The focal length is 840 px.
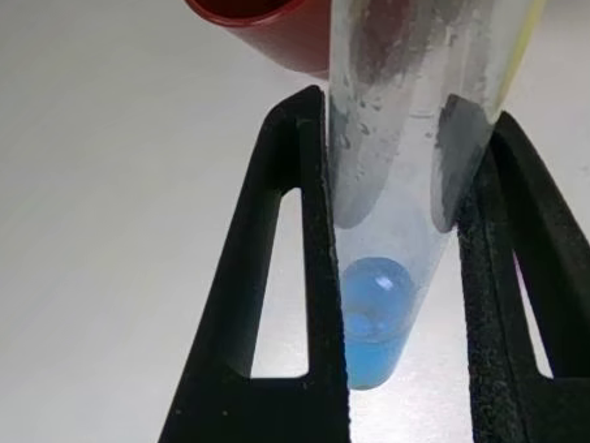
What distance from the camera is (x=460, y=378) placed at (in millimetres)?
356

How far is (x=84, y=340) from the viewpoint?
0.454 meters

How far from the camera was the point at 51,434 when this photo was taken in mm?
454

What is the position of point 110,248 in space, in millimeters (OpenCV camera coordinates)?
(-98, 14, 456)

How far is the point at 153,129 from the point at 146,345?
0.376ft

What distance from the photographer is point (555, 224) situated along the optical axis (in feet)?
0.330

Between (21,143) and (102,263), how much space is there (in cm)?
10.1

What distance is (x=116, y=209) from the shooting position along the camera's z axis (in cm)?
45.9

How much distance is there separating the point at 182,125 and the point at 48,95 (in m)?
0.103

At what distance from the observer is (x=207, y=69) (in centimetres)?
44.6

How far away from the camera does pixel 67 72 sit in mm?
494

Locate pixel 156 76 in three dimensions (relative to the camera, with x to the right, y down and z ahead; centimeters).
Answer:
(-7.5, -8.0, 46.0)

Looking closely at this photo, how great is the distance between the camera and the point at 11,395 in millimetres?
472

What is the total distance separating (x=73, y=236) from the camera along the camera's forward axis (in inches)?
18.50

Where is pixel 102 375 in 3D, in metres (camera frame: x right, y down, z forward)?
(-0.099, 0.079, 0.445)
